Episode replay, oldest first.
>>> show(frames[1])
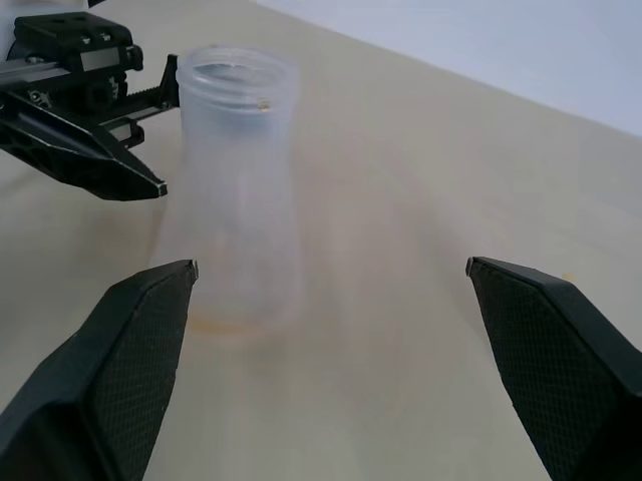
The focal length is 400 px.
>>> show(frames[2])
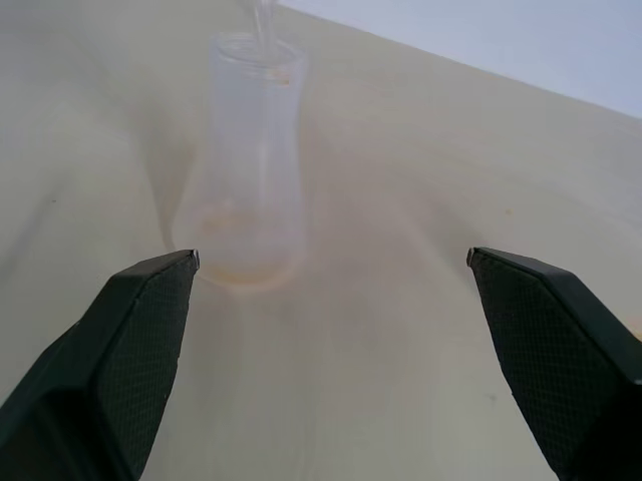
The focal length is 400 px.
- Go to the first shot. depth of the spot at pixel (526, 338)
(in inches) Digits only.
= 3.0
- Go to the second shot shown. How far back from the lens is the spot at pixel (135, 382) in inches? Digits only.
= 2.6
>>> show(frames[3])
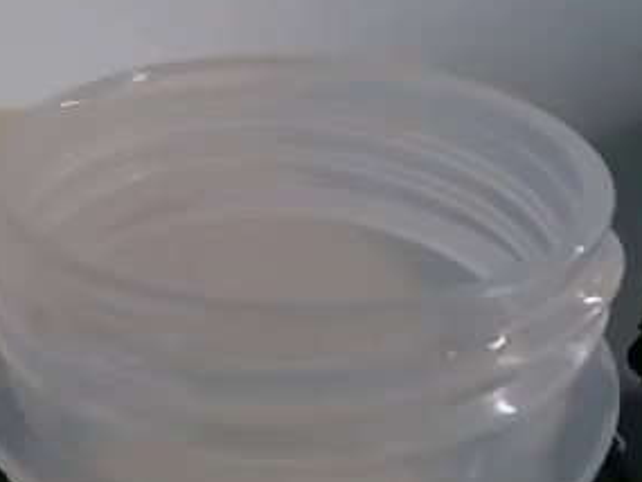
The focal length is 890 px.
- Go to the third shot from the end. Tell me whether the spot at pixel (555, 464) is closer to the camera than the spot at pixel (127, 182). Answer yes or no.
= Yes
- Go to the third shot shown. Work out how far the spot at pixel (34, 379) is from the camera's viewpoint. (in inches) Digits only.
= 2.3
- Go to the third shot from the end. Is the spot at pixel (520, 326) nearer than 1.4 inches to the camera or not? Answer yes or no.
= No
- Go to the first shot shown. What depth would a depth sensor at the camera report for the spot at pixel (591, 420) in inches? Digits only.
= 2.4
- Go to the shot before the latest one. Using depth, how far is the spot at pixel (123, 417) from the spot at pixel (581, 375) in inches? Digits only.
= 2.8
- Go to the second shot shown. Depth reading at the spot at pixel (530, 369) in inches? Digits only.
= 3.0
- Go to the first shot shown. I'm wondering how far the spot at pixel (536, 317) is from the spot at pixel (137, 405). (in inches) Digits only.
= 2.8
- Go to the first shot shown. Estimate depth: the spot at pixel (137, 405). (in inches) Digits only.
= 2.6
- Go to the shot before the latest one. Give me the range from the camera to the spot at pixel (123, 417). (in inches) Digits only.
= 2.4
